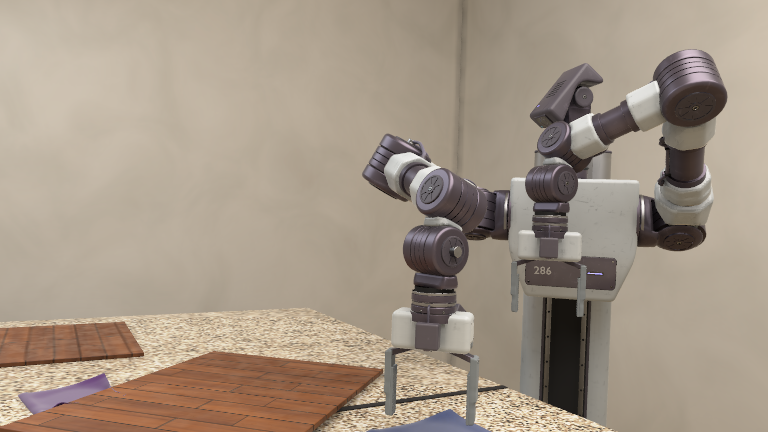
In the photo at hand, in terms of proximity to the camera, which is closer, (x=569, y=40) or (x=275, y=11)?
(x=569, y=40)

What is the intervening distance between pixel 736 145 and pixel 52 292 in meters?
2.738

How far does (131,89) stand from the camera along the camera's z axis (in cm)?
269.6

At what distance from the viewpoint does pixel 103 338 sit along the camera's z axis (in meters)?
1.454

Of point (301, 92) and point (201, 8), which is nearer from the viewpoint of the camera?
point (201, 8)

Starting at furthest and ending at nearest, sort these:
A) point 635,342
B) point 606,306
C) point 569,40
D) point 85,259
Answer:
point 569,40, point 85,259, point 635,342, point 606,306

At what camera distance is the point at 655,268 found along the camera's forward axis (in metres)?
2.380

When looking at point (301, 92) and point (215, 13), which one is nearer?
point (215, 13)

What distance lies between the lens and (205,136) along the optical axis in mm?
2856

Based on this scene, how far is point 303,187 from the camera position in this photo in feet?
10.166

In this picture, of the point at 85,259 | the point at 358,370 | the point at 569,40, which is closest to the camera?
the point at 358,370

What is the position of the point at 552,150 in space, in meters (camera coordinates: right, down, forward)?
(0.303, -0.118, 1.086)

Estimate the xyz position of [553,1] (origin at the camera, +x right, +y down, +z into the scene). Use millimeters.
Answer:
(819, -1036, 2913)

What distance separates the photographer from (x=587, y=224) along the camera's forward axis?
1.246 m

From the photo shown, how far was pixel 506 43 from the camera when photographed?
3208mm

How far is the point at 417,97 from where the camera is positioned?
3423mm

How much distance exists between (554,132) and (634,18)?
1.712m

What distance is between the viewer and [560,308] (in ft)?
4.737

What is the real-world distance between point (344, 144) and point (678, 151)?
2277 millimetres

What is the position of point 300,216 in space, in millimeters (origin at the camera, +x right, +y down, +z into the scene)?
(-428, 3, 3093)

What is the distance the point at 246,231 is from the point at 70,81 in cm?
100.6

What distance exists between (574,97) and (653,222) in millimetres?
309

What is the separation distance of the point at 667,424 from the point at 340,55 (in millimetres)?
2283
